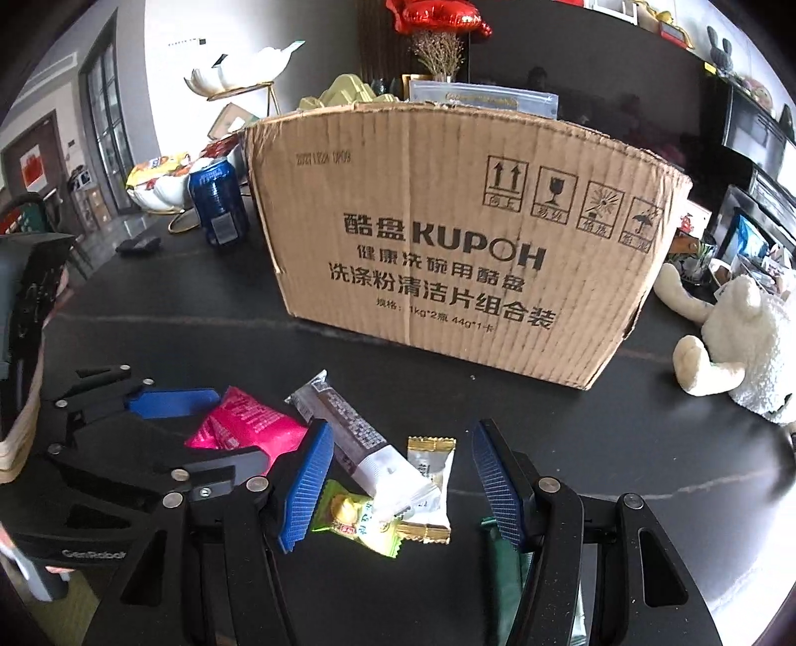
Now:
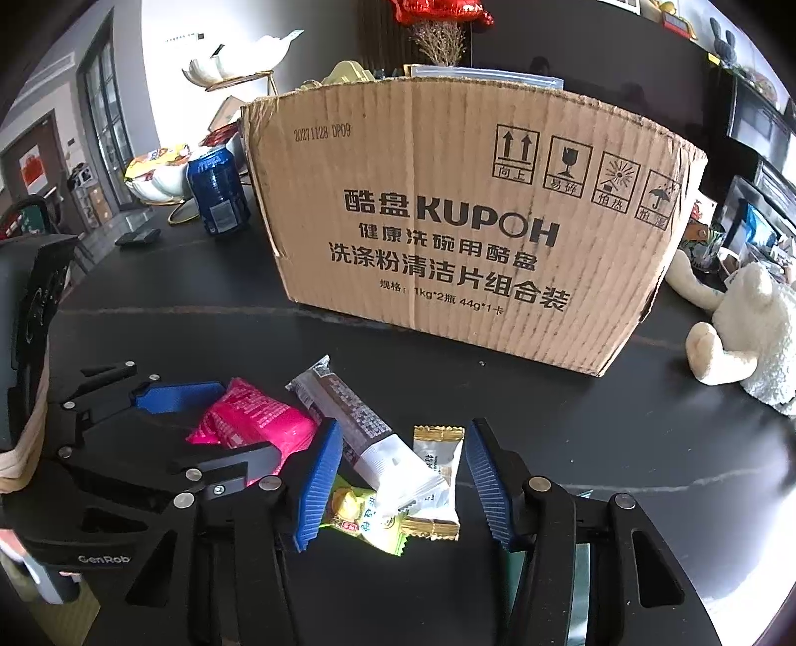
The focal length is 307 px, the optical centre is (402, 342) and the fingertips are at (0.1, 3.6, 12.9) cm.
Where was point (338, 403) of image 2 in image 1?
[336, 417]
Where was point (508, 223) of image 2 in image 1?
[497, 248]
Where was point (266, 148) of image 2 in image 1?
[269, 170]
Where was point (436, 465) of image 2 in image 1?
[428, 473]
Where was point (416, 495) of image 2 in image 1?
[410, 501]
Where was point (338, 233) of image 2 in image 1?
[337, 254]
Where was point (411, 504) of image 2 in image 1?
[406, 510]
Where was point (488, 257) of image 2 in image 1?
[479, 279]
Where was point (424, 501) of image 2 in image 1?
[418, 507]
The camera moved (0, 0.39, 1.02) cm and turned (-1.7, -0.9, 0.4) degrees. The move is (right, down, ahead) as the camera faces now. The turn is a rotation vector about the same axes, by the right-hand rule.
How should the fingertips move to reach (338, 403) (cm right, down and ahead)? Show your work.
In image 1: (336, 417)
Lens distortion: small
With the camera's turn undone = (336, 417) rotated by (1.7, 0.9, -0.4) degrees = (342, 408)
Shift in y = 408 - 403 = 5 px, too small to triangulate
Depth by eye ≈ 15.4 cm
Right of the camera ≈ -3.3 cm
Down from the camera ≈ 3.2 cm
Offset = (right, down, depth) - fingertips = (-3.3, 3.2, 15.4) - (0.1, 3.6, 12.9) = (-3.4, -0.4, 2.5) cm
If I closed now, would that point be between the fingertips? no
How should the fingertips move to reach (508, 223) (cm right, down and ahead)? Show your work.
In image 1: (497, 248)
Lens distortion: too large to triangulate
Depth by eye ≈ 12.2 cm
Right of the camera ≈ 4.6 cm
Down from the camera ≈ -5.2 cm
Offset = (right, down, depth) - fingertips = (4.6, -5.2, 12.2) - (0.1, 3.6, 12.9) = (4.5, -8.8, -0.7) cm
If I closed now, would that point be between the fingertips? no
